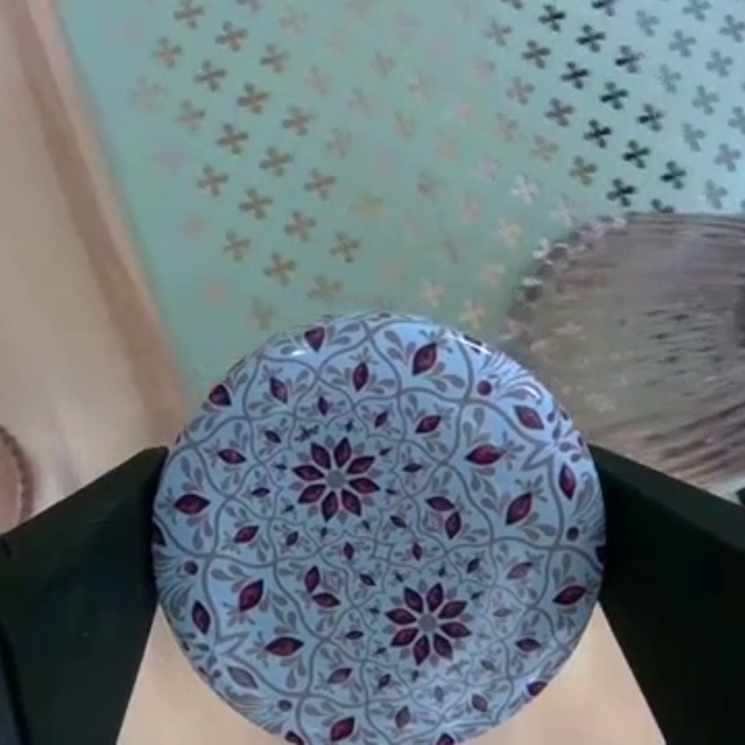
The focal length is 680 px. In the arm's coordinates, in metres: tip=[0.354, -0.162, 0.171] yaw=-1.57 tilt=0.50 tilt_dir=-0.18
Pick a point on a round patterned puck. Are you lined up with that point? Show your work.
Round patterned puck: pixel (377, 530)
Going straight down, the gripper lands at: (388, 488)
Offset right in the image ≈ -0.006 m
Offset up in the image ≈ -0.005 m
Image right, in the arm's axes = (cos(yaw), sin(yaw)) = (cos(-1.57), sin(-1.57)) = (0.001, -1.000)
Image up, in the arm's axes = (-sin(yaw), cos(yaw)) = (1.000, 0.001)
Move = offset right · image right + offset up · image up = -0.006 · (0.001, -1.000) + (-0.005) · (1.000, 0.001) = (-0.005, 0.006) m
Target = tip + move = (0.354, -0.162) + (-0.005, 0.006) = (0.349, -0.156) m
Distance to move = √((-0.005)² + 0.006²) = 0.008 m
Lined up (within 0.02 m)? 0.008 < 0.02, so yes
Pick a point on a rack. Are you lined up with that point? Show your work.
Rack: pixel (491, 145)
Going straight down, the gripper lands at: (388, 488)
Offset right in the image ≈ 0.035 m
Offset up in the image ≈ 0.082 m
Image right, in the arm's axes = (cos(yaw), sin(yaw)) = (cos(-1.57), sin(-1.57)) = (0.001, -1.000)
Image up, in the arm's axes = (-sin(yaw), cos(yaw)) = (1.000, 0.001)
Move = offset right · image right + offset up · image up = 0.035 · (0.001, -1.000) + 0.082 · (1.000, 0.001) = (0.082, -0.035) m
Target = tip + move = (0.354, -0.162) + (0.082, -0.035) = (0.436, -0.197) m
Distance to move = √(0.082² + (-0.035)²) = 0.089 m
Lined up (within 0.02 m)? 0.089 ≥ 0.02, so no
